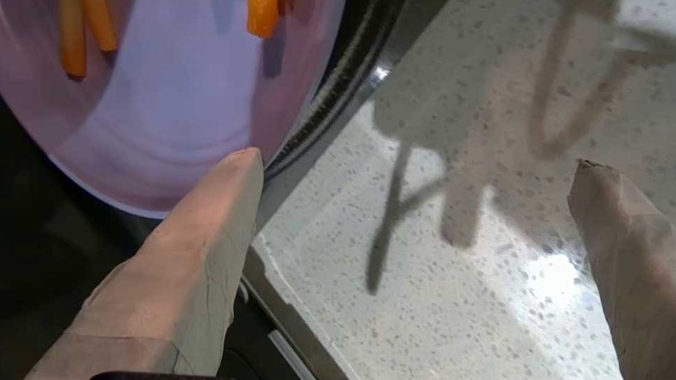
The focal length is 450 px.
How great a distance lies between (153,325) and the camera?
0.245 ft

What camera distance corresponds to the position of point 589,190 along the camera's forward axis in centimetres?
11.2

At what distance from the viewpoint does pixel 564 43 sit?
5.92 inches

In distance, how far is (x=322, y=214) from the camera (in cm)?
23.9

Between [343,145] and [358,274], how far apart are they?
0.069m

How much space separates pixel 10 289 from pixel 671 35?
0.289 m

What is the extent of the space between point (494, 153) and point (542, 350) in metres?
0.092

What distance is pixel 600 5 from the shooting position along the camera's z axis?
14.2 centimetres

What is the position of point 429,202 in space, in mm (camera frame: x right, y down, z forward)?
(41, 6, 200)

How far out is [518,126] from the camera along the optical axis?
0.168m

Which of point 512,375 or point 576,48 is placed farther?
point 512,375

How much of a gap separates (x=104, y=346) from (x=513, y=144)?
14.9cm

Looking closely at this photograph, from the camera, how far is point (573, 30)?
0.148 m

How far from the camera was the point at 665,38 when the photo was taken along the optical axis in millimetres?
135

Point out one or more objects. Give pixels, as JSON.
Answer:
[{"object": "plate", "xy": [171, 81]}]

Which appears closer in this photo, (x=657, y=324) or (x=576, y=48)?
(x=657, y=324)

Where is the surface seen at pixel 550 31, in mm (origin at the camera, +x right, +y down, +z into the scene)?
(74, -55, 152)

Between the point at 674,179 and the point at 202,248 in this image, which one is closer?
the point at 202,248
